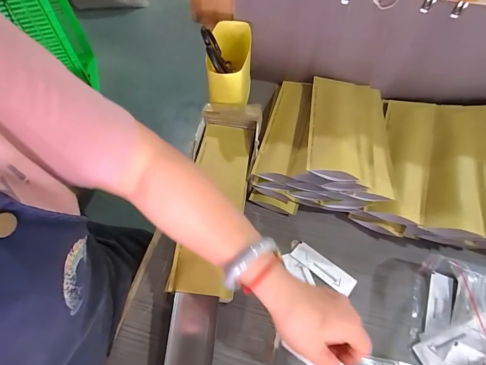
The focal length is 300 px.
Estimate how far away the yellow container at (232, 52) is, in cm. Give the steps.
Edges: (229, 20), (226, 104)
True size ~ 14.7 cm
Size in pixels = sqrt((229 - 226)**2 + (104 - 20)**2) = 84 px
Distance from the camera = focal length * true size / size in pixels = 300 * 14.7 / 84 = 52.5 cm
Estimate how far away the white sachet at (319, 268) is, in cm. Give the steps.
Edges: (291, 244), (353, 289)
True size ~ 10.8 cm
Size in pixels = sqrt((353 - 291)**2 + (289 - 244)**2) = 77 px
Distance from the camera = focal length * true size / size in pixels = 300 * 10.8 / 77 = 42.1 cm
